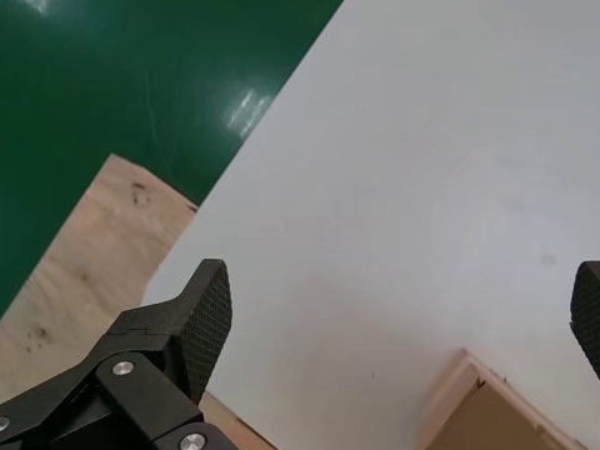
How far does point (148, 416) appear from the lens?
0.307 feet

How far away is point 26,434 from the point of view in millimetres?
96

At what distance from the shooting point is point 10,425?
0.097 metres

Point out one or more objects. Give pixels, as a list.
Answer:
- table (539, 130)
- small box (500, 443)

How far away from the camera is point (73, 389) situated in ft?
0.347
